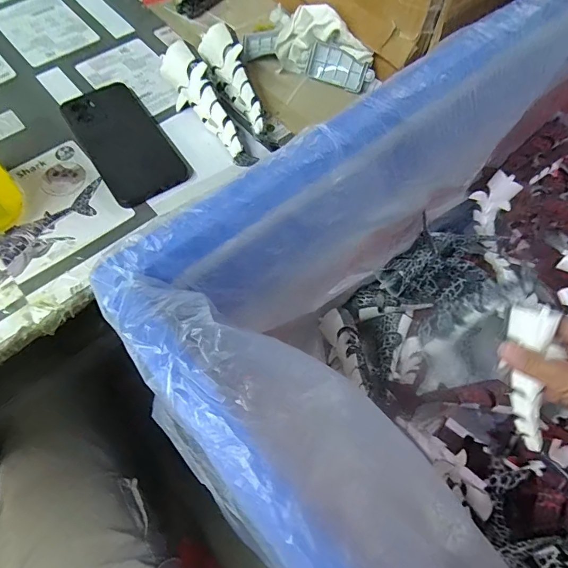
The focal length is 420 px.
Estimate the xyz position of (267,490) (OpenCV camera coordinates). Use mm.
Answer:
(-8, 99, 201)

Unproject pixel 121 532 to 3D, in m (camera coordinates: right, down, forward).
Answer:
(-0.177, 0.272, 0.458)

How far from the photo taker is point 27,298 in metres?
0.362

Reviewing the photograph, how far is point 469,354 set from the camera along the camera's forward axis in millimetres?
659

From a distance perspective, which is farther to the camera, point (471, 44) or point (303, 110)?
point (303, 110)

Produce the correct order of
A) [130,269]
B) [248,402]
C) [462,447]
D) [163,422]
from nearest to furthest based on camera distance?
[248,402]
[130,269]
[163,422]
[462,447]

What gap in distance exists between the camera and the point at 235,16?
0.542 metres

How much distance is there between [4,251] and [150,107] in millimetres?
217

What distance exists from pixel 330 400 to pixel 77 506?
38.2 centimetres

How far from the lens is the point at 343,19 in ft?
1.479

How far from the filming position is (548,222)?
28.04 inches

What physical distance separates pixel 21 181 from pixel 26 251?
8.7 centimetres

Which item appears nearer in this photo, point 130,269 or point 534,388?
point 130,269

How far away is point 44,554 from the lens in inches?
17.50

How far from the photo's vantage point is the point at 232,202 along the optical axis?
0.940 ft

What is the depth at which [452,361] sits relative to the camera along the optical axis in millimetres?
648

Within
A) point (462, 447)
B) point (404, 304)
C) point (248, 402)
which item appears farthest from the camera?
point (404, 304)

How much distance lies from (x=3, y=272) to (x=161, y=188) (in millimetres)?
158

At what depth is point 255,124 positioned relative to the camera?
446 mm

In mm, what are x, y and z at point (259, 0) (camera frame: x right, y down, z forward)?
(-32, -378, 558)

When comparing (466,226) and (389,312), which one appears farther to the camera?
(466,226)

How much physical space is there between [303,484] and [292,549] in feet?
0.088

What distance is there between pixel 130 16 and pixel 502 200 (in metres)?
0.622
